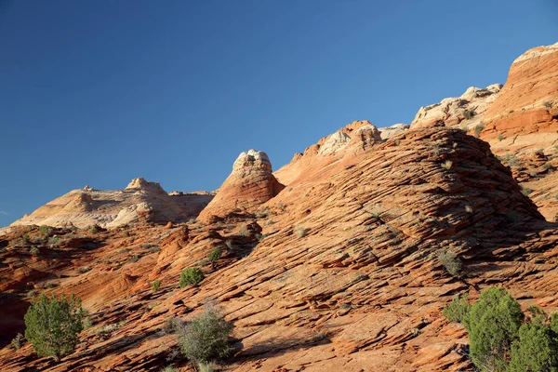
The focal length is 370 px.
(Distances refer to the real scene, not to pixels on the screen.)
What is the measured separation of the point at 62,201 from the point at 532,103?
7798 centimetres

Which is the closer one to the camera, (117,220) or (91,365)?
(91,365)

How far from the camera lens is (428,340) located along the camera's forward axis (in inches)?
480

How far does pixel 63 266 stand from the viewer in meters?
33.8

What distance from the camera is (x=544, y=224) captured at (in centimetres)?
1806

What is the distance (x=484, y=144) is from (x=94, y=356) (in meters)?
22.9

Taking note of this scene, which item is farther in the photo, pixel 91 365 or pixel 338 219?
pixel 338 219

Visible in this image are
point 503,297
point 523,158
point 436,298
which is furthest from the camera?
point 523,158

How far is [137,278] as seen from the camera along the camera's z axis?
92.3ft

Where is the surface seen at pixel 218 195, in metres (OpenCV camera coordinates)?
(-9.07, 1.45, 55.28)

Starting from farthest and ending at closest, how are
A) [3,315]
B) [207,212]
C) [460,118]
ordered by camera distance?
[460,118] → [207,212] → [3,315]

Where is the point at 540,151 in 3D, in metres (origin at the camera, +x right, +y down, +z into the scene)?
(26.91, -3.59, 38.19)

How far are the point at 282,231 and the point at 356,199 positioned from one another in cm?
436

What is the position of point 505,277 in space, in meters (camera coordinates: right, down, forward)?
(9.11, 3.68, 14.94)

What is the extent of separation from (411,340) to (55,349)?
49.8 feet

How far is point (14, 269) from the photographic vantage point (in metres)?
31.7

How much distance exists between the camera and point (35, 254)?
34.6 metres

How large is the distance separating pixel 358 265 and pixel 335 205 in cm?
410

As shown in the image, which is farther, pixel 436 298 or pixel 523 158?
pixel 523 158

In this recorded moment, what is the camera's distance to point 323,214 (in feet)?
63.0

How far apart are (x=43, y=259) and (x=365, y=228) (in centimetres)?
3120

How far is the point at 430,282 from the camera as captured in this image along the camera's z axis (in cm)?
1488

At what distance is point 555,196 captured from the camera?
27391mm
